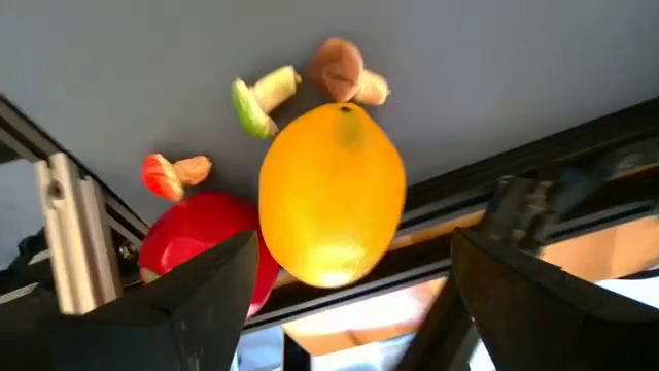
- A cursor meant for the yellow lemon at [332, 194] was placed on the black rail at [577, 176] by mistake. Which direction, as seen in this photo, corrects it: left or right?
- Left.
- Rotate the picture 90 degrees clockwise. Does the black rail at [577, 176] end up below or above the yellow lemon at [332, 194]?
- Below.
